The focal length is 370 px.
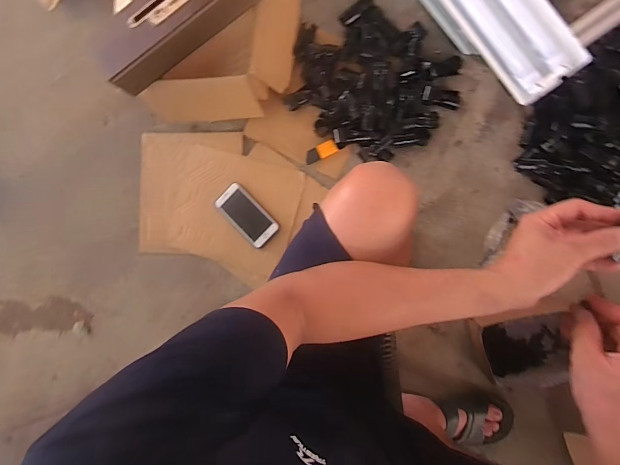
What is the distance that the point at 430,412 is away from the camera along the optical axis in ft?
2.504

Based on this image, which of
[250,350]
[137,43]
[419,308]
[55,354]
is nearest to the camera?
[250,350]

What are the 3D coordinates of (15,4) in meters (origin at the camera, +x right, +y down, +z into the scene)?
(-0.738, -0.572, 0.925)

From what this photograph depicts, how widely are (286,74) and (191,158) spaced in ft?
1.002

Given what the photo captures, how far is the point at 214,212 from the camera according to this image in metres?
0.912

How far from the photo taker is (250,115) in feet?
2.877

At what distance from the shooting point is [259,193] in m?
0.897

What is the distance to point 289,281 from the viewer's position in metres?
0.409

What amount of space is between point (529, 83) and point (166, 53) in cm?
65.8

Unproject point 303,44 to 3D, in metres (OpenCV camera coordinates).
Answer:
(-0.015, -0.423, 0.831)

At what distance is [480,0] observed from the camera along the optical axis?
62.2 cm

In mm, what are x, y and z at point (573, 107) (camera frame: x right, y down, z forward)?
(531, -252, 747)

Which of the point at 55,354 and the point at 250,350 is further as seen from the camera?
the point at 55,354

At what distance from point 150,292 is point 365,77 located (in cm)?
74.1

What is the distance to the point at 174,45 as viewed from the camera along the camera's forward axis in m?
0.713

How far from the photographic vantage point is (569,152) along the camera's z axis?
0.758 meters

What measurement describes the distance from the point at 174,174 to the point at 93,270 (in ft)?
1.171

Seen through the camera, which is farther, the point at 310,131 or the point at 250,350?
the point at 310,131

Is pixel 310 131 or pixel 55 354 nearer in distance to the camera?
pixel 310 131

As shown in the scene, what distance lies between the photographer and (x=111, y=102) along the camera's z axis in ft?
3.105

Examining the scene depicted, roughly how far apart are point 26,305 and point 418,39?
1.227 meters

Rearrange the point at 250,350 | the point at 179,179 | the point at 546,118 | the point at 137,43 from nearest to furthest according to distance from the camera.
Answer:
1. the point at 250,350
2. the point at 137,43
3. the point at 546,118
4. the point at 179,179

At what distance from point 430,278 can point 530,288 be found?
0.099m
